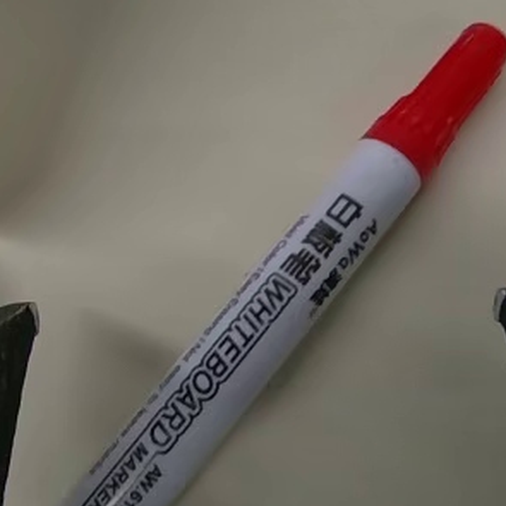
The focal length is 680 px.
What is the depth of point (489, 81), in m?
0.132
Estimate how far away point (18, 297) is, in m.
0.133
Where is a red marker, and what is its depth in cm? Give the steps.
Position in the image: (256, 337)
Edge pixels: (219, 312), (281, 363)
Size in the image = √((281 − 219)² + (363 − 312)²) = 80 px
True size ≈ 1.4 cm
Distance = focal length × true size ÷ size in the image = 680 × 1.4 ÷ 80 = 11.9 cm
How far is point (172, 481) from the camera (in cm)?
11.3
